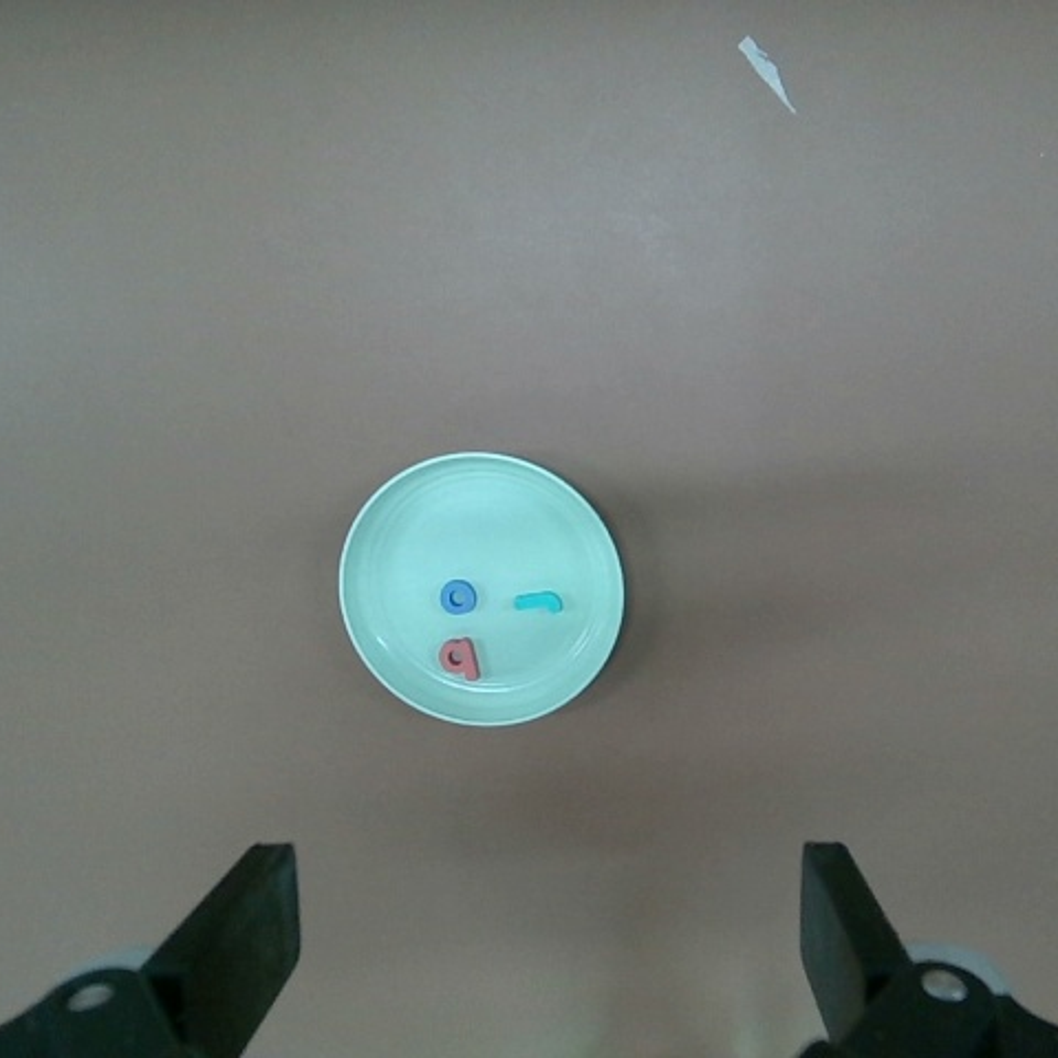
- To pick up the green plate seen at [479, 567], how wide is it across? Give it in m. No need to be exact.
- roughly 0.20 m
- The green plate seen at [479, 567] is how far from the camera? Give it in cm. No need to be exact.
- Estimated at 61 cm.
